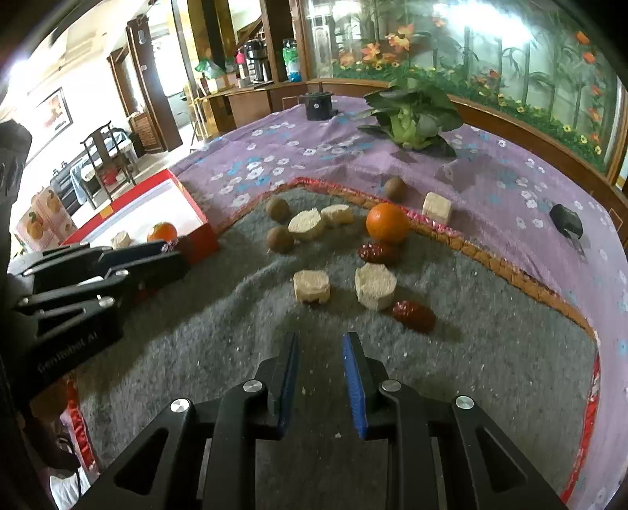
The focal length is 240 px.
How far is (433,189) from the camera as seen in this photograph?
0.718 feet

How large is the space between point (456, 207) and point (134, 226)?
402mm

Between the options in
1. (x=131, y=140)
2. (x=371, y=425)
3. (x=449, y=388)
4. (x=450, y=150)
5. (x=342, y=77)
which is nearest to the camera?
(x=371, y=425)

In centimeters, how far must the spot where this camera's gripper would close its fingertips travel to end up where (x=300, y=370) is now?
2.8

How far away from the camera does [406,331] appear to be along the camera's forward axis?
15.3 centimetres

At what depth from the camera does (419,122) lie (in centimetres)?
27.0

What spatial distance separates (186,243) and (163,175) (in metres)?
0.262

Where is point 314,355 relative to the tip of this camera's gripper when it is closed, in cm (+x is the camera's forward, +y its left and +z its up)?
(2.0, 0.2, -1.2)

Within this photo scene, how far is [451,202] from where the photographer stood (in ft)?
0.669

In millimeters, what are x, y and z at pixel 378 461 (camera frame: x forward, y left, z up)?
(105, -35, -104)

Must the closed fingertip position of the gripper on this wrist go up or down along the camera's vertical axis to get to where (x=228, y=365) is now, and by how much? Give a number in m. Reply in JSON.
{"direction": "down", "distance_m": 0.022}

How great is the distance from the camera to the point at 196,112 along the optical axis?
62.72 inches

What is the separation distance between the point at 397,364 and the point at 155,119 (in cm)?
411.0

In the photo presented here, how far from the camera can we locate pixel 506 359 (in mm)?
127

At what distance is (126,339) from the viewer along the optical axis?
6.32 inches

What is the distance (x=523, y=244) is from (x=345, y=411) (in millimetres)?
240

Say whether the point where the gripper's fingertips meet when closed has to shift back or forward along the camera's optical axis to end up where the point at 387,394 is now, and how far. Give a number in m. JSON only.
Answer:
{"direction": "back", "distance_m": 0.056}

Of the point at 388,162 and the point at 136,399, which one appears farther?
the point at 388,162

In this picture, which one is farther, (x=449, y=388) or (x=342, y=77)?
(x=342, y=77)

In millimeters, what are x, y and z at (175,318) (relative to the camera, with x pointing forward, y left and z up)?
(171, 115, -32)

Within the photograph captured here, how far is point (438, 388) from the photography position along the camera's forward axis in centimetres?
12.7

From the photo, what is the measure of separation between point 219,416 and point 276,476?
8.3 centimetres

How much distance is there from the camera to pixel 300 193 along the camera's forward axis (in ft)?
0.812

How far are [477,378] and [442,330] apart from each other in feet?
0.142

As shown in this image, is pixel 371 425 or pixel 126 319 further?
pixel 126 319

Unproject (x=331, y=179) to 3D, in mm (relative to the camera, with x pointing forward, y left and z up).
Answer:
(267, -17, 117)

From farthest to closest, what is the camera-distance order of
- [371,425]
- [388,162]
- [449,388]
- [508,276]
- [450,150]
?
[450,150], [388,162], [508,276], [449,388], [371,425]
